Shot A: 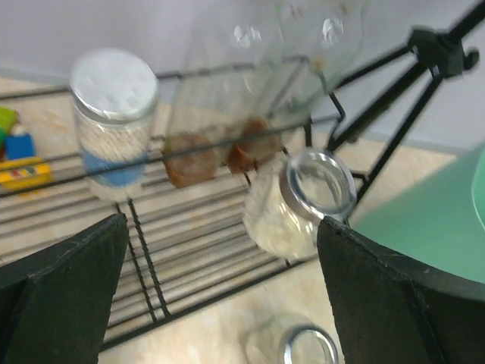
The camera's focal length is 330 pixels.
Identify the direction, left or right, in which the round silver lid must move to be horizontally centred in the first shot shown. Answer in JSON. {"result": "right"}
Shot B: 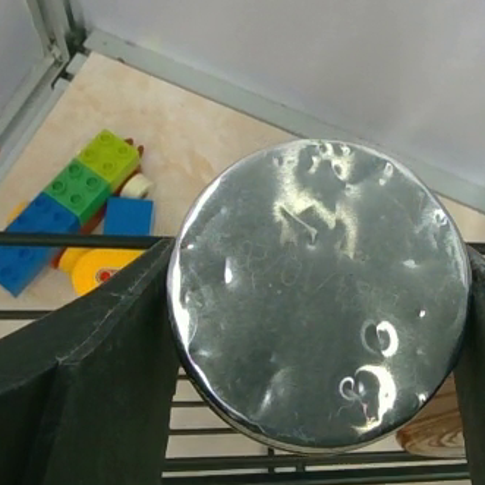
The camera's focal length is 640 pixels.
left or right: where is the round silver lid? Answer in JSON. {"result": "right"}
